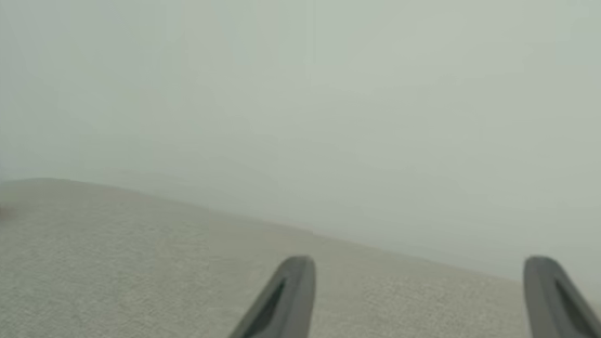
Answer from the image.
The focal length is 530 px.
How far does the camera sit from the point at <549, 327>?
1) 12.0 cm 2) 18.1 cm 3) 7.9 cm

3

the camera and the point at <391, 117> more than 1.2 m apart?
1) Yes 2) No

2

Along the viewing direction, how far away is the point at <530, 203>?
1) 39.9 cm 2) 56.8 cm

2

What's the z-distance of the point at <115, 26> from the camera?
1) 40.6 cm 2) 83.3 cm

2

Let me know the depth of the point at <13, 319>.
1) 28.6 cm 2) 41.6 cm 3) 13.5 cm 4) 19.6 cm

2

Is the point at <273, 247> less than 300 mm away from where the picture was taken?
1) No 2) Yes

1

